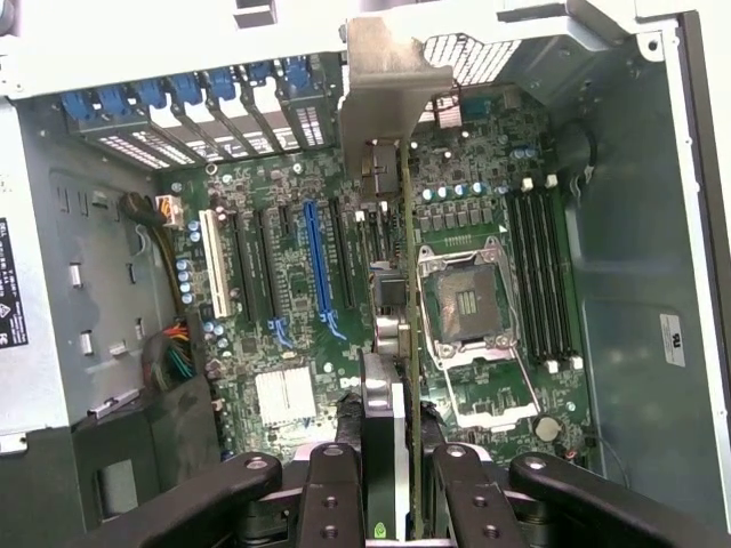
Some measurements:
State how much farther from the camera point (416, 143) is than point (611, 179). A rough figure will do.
61mm
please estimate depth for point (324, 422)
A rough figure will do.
368mm
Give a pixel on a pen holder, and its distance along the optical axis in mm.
This image doesn't seem to have a pen holder in it.
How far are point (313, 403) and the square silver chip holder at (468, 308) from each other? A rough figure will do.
148mm
